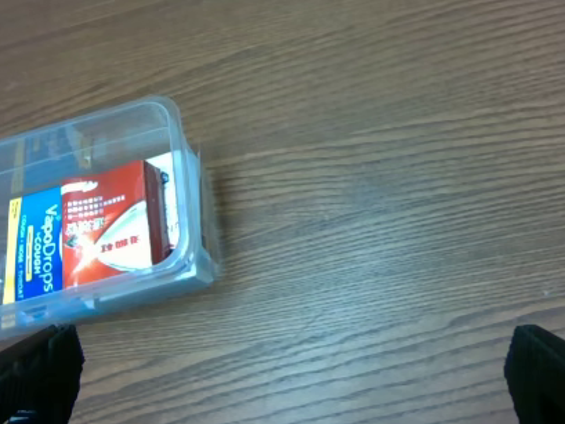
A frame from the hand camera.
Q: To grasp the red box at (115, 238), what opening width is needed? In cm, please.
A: 7.6 cm
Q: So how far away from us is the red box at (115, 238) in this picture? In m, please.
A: 0.319 m
